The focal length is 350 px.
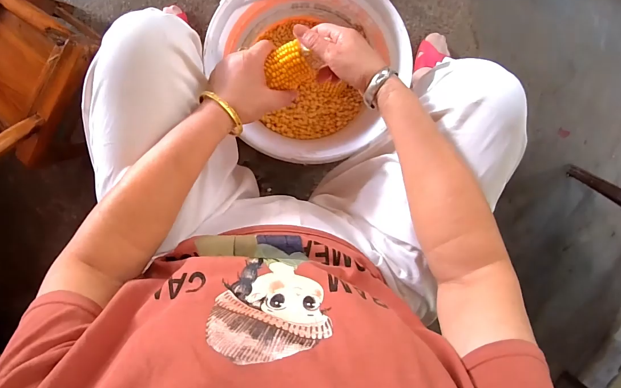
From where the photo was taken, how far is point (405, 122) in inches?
14.27

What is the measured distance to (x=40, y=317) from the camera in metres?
0.205

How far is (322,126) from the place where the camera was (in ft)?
2.352

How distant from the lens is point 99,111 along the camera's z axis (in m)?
0.345

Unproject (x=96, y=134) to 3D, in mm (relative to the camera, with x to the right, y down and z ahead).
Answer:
(-253, -76, 361)

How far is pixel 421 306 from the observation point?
430mm

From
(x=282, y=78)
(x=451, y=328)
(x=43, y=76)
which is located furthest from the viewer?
(x=43, y=76)

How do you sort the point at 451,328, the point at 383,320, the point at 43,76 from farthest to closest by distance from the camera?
the point at 43,76, the point at 451,328, the point at 383,320

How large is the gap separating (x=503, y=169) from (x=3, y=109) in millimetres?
876

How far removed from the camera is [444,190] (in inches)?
13.35

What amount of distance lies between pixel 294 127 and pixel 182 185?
39.8 cm

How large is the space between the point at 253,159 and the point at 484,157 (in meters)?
0.687

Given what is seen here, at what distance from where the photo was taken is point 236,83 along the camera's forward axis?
1.203ft

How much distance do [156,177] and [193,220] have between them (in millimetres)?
96

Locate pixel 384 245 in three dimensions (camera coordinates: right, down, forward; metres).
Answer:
(0.091, 0.061, 0.417)

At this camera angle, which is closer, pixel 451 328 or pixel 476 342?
pixel 476 342

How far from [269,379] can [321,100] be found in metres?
0.613

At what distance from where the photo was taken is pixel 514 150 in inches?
14.88

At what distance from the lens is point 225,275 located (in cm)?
29.1

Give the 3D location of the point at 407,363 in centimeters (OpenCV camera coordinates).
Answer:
(7.0, 11.3, 21.4)

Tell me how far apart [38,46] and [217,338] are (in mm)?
638
